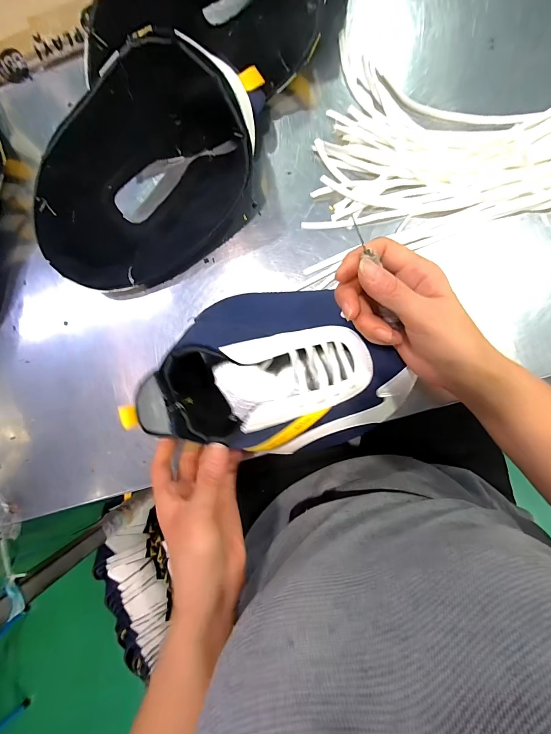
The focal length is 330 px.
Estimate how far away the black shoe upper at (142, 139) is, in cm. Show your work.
Endpoints: (144, 33), (144, 289)
True size ≈ 24.0 cm
Apparent size = 289 − 33 = 256 px
Depth = focal length × true size ÷ apparent size = 330 × 24.0 ÷ 256 = 30.9 cm
